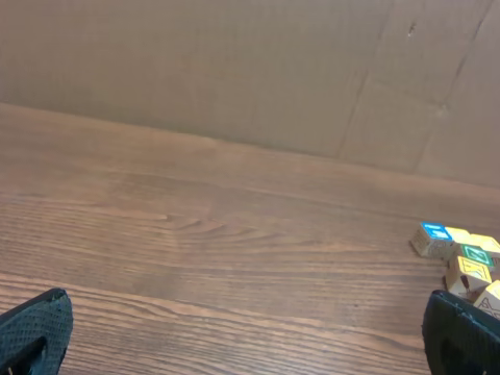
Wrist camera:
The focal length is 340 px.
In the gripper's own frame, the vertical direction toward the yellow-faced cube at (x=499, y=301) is down.
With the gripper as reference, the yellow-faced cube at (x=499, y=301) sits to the right.
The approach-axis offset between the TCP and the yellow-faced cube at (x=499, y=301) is 17 centimeters.
